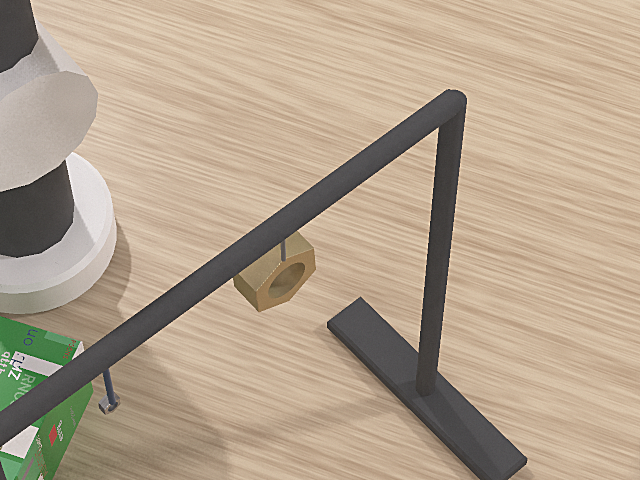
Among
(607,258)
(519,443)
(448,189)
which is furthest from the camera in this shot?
(607,258)

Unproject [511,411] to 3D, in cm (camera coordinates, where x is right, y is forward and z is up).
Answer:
(12.5, 119.4, -11.2)

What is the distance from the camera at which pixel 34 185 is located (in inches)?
45.60

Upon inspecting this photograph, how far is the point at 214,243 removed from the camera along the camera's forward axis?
1.264 meters

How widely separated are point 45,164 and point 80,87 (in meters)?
0.061

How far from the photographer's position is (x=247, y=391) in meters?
1.202

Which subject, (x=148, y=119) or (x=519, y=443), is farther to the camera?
(x=148, y=119)

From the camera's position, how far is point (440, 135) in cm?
94.8

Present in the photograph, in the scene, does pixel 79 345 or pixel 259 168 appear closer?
pixel 79 345

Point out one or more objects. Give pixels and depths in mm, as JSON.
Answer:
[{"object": "nut", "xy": [276, 274], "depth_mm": 920}]

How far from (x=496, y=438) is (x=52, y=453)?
0.283m

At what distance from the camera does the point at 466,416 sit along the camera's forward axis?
117.9cm

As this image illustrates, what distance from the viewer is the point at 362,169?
898 mm

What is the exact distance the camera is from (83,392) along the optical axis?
1.180 metres

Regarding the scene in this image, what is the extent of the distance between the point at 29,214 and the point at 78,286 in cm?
7.3

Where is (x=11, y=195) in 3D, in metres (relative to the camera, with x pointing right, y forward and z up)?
(-0.195, 1.157, 0.028)

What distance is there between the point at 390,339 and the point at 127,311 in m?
0.180

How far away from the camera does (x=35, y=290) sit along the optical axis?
47.54 inches
